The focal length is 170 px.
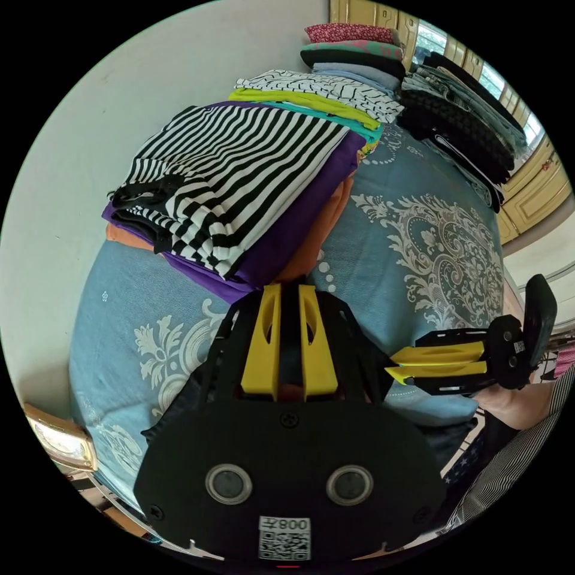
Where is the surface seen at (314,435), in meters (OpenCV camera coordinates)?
(0.008, 0.046, 0.042)

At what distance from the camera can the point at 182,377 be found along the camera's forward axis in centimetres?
20.9

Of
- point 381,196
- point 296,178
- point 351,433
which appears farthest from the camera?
point 381,196

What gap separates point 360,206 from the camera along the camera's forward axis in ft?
0.849

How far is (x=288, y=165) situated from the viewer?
15.9 cm

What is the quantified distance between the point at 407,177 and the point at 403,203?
0.348 ft

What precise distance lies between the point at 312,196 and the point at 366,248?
125mm

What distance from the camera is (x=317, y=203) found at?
6.90 inches

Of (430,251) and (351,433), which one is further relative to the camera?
(430,251)

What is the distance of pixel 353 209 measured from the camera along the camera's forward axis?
25.8 centimetres

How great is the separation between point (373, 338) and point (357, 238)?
0.155m

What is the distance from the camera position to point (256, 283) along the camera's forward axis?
15.9cm

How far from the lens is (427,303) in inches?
8.82

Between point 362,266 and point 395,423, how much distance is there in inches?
8.89

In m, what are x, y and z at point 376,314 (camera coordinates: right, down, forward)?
(0.126, 0.031, 0.225)

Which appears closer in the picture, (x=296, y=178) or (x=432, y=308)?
(x=296, y=178)

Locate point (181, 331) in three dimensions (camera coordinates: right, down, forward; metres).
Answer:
(-0.167, 0.059, 0.223)

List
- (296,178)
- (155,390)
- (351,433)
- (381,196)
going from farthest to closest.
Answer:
(381,196) → (155,390) → (296,178) → (351,433)

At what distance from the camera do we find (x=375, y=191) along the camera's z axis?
26.6 cm

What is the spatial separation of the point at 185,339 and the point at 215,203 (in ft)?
0.653

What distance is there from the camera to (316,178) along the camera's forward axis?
0.173 m

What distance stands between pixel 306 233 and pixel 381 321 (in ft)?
0.536

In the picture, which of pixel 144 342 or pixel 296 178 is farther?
pixel 144 342
